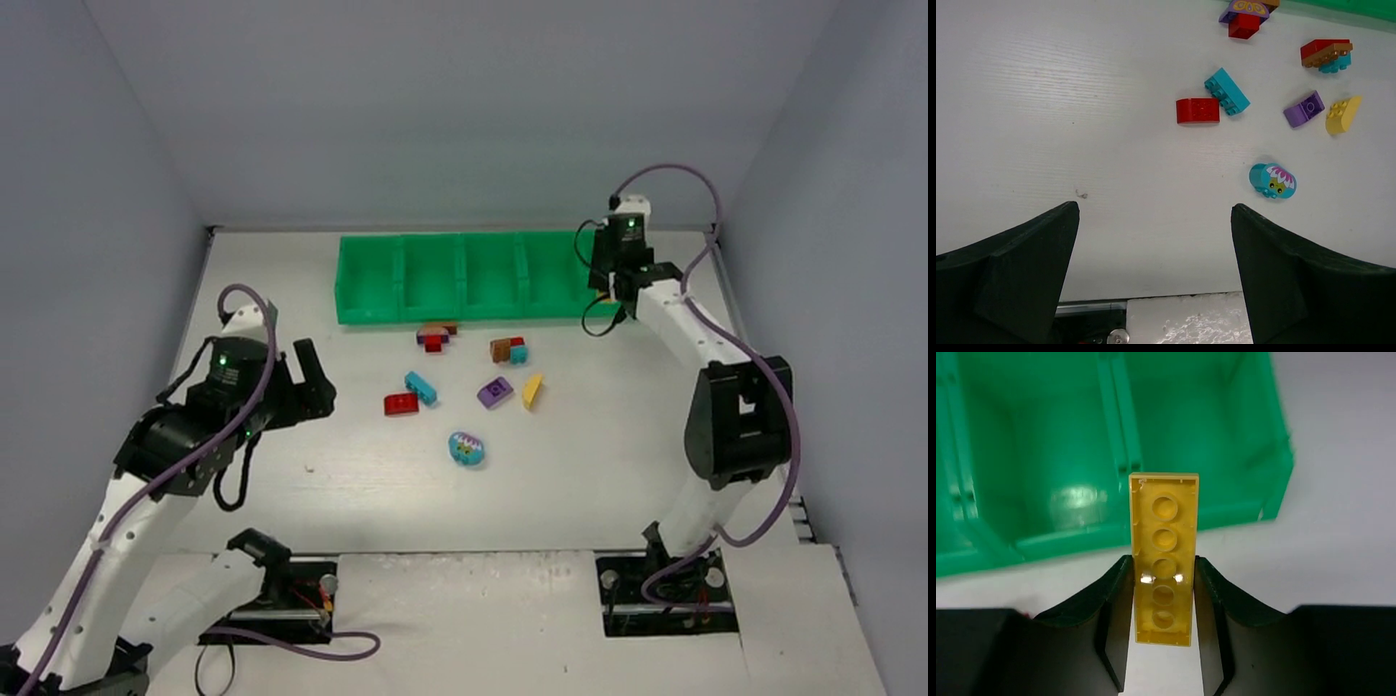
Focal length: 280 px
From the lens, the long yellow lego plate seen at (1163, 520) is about 13 centimetres away.
